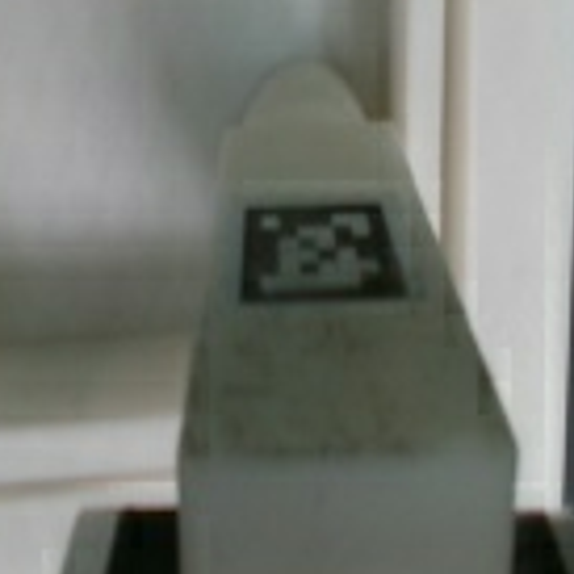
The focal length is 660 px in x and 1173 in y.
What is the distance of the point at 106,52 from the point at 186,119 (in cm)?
1.9

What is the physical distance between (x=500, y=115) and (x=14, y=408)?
10.3 cm

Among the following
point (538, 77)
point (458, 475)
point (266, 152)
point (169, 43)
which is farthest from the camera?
point (169, 43)

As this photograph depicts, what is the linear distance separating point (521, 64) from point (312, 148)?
46mm

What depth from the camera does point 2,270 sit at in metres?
0.153

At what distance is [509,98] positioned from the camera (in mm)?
120

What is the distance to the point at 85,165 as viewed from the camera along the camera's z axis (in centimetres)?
14.8

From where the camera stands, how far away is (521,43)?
0.388 ft

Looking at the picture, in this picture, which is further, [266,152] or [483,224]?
[483,224]

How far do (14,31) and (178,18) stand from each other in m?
0.035

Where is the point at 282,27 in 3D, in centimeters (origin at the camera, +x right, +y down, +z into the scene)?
(-0.1, -3.2, 14.3)

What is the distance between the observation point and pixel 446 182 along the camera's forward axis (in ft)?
0.407

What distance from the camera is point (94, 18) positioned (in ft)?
0.466

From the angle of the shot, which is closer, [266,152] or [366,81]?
[266,152]

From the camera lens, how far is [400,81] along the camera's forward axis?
130 mm

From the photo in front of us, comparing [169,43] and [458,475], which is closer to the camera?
[458,475]

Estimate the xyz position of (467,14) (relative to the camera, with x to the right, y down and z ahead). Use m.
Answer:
(0.032, -0.028, 0.118)

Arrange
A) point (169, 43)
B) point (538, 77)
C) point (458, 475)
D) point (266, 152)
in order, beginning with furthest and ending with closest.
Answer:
point (169, 43) > point (538, 77) > point (266, 152) > point (458, 475)

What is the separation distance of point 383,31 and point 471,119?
0.029 metres

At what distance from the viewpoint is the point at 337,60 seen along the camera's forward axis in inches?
5.69

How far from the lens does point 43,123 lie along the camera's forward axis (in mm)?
146

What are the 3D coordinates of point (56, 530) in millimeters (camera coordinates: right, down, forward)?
(-47, 28, 137)
